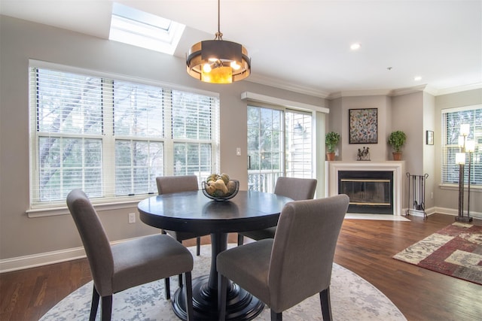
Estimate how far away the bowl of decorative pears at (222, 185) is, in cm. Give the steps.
Edge pixels: (202, 187), (239, 187)
Physical size ≈ 27.6 cm
Apparent size = 239 − 202 = 37 px
Focal length ≈ 240 px
Depth = focal length × physical size / apparent size = 240 × 27.6 / 37 = 179.0 cm
